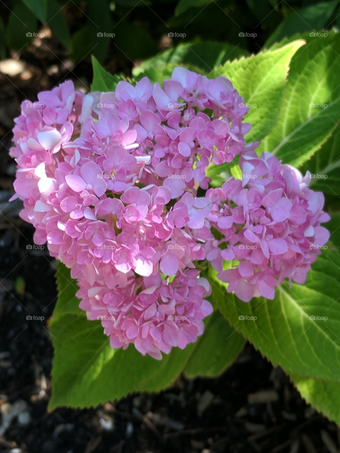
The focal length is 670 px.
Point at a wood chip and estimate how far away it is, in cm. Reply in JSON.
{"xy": [263, 396], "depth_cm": 58.0}
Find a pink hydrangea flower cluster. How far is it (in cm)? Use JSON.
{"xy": [158, 205], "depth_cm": 34.0}
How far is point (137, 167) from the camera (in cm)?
35.0
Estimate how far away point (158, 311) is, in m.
0.362
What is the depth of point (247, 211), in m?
0.353
